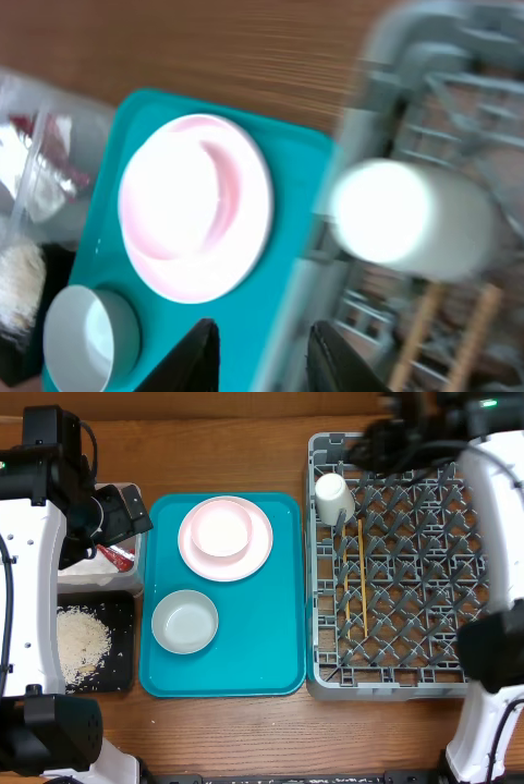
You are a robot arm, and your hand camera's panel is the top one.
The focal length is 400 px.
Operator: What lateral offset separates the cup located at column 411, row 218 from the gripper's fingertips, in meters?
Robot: 0.076 m right
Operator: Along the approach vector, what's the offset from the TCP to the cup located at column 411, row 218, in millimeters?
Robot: 109 mm
